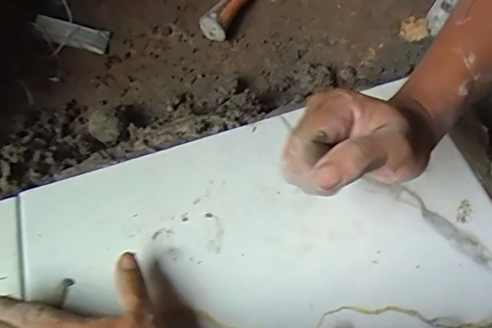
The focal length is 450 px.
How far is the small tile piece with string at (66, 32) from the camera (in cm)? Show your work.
Opposite edges: (32, 25), (108, 44)
Actual size ≈ 10.0 cm
Apparent size = √((108 - 32)² + (44 - 25)²) = 78 px
Distance = focal length · actual size / apparent size = 450 · 10.0 / 78 = 57.7 cm
